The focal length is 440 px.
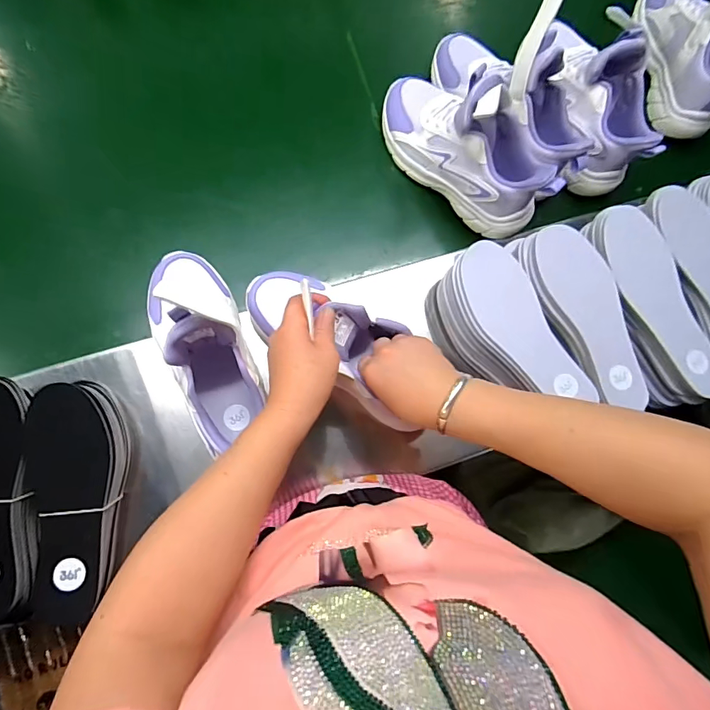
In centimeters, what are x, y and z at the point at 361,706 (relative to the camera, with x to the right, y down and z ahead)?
(0.2, 14.5, 18.0)

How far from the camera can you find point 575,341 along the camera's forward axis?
49.1cm

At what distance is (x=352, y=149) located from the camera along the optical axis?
579 mm

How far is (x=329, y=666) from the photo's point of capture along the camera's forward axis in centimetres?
19.2

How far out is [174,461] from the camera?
46.9cm

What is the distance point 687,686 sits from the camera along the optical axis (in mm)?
182

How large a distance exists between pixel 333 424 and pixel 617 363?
34.3 centimetres

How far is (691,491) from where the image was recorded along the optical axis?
0.252 metres

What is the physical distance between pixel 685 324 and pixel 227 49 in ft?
2.187

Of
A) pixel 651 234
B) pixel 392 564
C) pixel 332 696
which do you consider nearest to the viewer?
pixel 332 696

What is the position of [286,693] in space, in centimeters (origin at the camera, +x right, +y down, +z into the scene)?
(-2.9, 14.2, 18.0)

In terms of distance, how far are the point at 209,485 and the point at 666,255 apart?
21.93 inches

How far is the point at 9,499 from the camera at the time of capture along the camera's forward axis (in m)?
0.380

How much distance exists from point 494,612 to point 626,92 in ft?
2.068

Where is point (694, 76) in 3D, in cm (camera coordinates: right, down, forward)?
(44.0, -36.4, 61.0)

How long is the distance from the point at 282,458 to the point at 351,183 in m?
0.401

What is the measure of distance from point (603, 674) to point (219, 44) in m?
0.727

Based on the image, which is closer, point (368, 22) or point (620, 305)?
point (620, 305)

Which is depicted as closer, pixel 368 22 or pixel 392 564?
pixel 392 564

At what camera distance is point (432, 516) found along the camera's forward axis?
0.313 m

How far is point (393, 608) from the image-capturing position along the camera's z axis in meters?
0.220

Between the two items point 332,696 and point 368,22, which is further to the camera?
point 368,22

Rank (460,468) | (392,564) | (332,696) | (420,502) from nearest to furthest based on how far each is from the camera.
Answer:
(332,696), (392,564), (420,502), (460,468)
